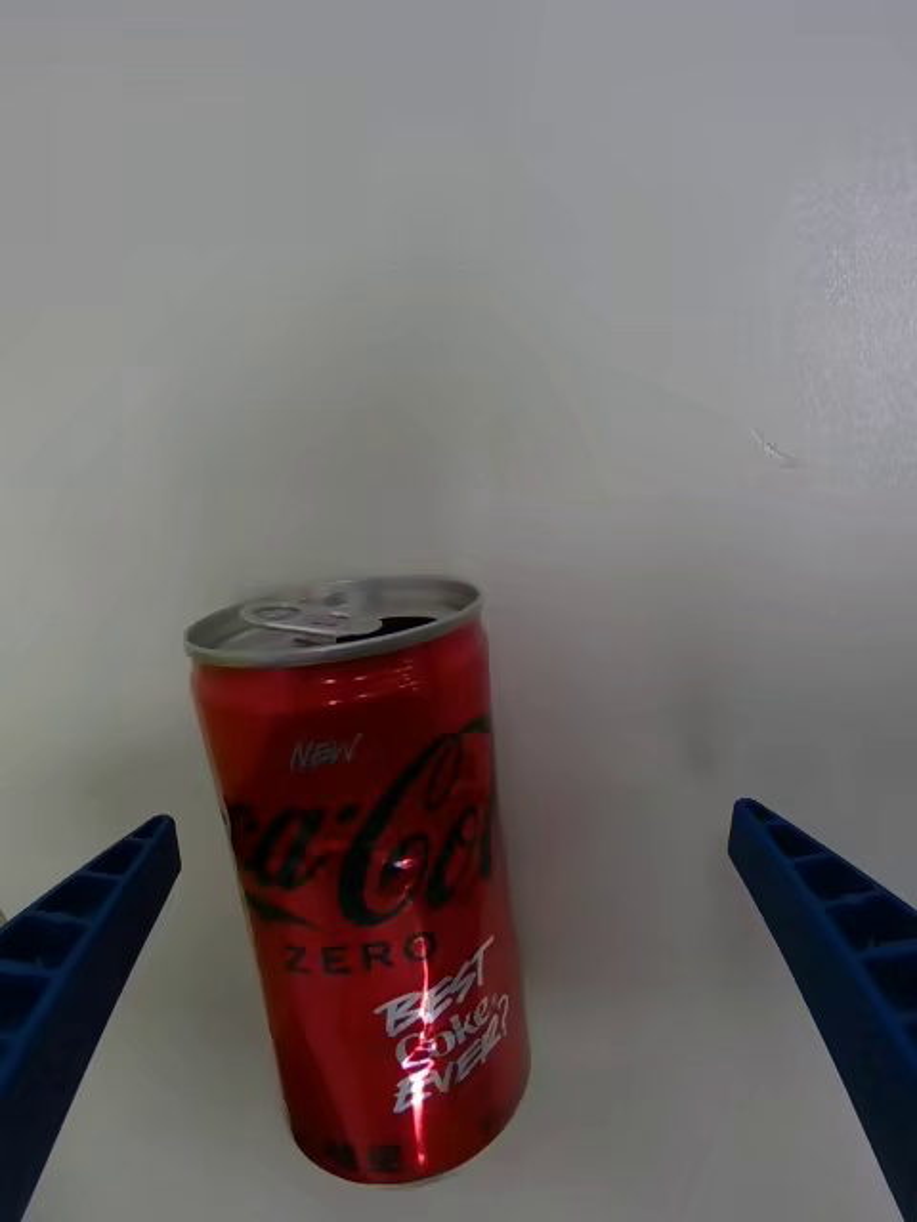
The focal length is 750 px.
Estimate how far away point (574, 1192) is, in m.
0.189
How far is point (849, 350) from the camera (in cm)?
12.5
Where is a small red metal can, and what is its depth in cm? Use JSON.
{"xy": [375, 890], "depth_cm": 11.8}
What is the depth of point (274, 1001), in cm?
13.0
